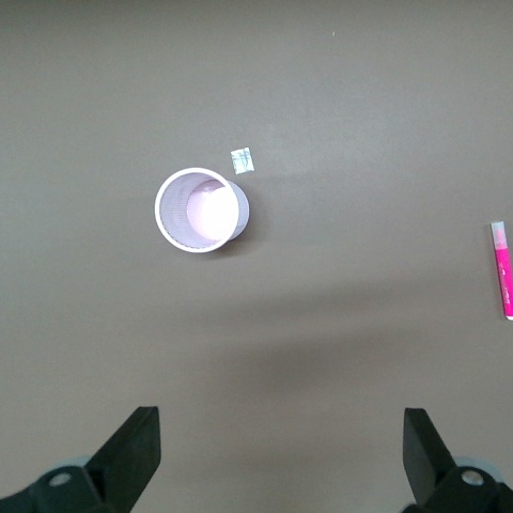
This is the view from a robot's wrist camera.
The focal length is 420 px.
Tell me the sideways offset of the small pale scrap relative to the end effector. In cm, please. left 7.5 centimetres
image from the wrist: is it up or down to get on the small pale scrap up
How far must I push the gripper forward so the fingertips line up with the small pale scrap? In cm, please. roughly 38.0 centimetres
